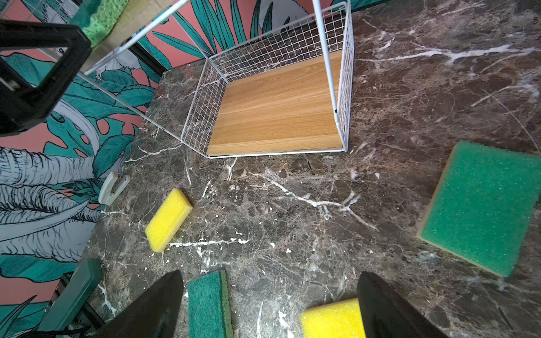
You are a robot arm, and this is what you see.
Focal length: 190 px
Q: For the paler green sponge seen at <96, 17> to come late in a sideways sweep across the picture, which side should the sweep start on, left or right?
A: right
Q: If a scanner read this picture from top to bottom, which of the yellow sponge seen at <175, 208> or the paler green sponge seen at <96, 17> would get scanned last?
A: the yellow sponge
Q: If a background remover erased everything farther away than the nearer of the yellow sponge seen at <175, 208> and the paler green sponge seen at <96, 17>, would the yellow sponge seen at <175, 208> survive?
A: no
